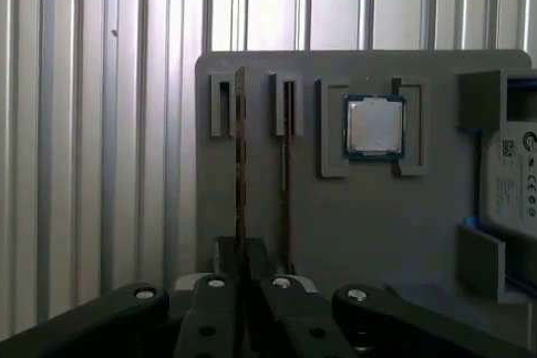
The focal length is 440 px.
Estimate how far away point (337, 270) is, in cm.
26.6
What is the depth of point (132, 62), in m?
0.27
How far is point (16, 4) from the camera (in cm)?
26.7
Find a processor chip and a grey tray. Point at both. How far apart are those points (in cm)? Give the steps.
Processor chip: pixel (373, 125), depth ≈ 25.2 cm
Grey tray: pixel (373, 223), depth ≈ 26.6 cm
Offset across the image ≈ 6.0 cm
Depth offset = 26.6 − 25.2 = 1.4 cm
Straight-line distance = √(offset across the image² + depth offset²) = √(6.0² + 1.4²) = 6.2 cm
